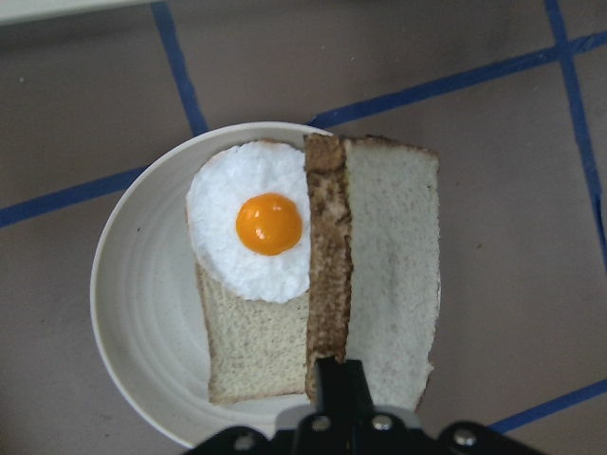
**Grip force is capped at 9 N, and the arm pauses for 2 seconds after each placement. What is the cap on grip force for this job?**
The grip force is capped at 9 N.

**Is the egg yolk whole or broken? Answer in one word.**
Whole

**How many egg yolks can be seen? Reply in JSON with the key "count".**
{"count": 1}

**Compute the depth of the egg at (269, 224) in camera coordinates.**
around 24.2 centimetres

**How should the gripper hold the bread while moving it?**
Gently, without squashing it

